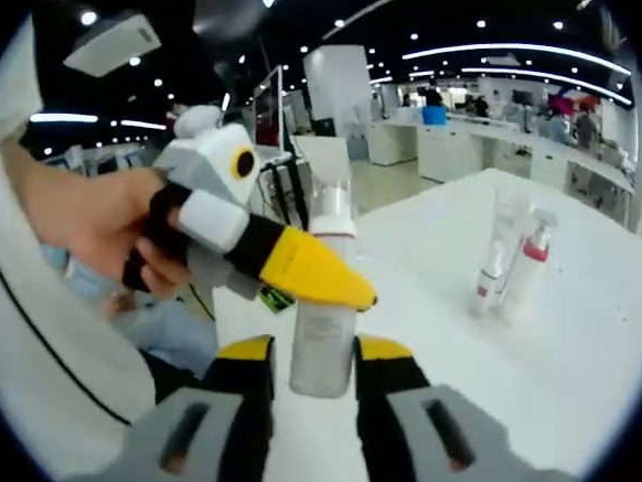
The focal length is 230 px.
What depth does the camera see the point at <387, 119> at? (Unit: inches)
It's roughly 132.8 in from the lens.
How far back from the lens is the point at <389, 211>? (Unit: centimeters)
60.8 cm from the camera.
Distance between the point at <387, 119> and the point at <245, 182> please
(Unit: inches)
Best guess: 154.9 in.
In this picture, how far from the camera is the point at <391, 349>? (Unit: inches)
3.6 in or so.
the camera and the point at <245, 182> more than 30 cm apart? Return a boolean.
False
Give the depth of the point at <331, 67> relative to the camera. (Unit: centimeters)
359.9 cm or so.
